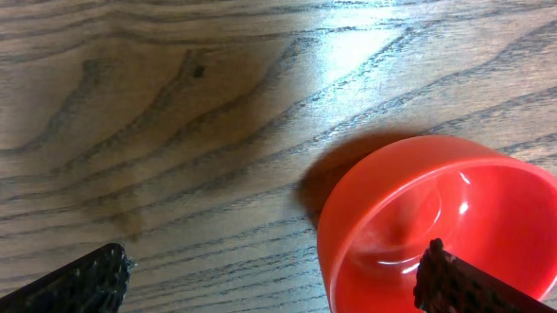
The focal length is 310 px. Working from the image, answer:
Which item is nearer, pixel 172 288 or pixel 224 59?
pixel 224 59

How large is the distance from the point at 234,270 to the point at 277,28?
8.3cm

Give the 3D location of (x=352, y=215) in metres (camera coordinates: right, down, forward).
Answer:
(0.018, 0.014, 0.076)

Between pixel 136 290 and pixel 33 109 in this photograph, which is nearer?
pixel 33 109

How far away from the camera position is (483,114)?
9.7 cm

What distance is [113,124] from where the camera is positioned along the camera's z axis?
0.094 m

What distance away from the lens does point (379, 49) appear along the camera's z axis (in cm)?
9.0

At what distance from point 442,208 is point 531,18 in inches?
2.46

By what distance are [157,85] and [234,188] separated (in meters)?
0.040

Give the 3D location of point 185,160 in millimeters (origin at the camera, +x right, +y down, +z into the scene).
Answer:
(-30, 1, 98)

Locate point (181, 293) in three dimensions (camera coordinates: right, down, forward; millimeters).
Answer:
(-36, 51, 113)

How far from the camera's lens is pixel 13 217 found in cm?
10.2

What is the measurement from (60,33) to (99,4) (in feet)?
0.047

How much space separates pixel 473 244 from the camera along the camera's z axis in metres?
0.101

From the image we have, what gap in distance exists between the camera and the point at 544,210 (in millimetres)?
82

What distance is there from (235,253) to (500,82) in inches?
4.04

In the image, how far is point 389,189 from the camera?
0.071 m

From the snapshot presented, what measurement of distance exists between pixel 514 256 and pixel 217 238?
3.68 inches

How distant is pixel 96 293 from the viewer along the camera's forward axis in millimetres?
81

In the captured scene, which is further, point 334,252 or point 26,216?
point 26,216

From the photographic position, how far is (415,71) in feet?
0.302
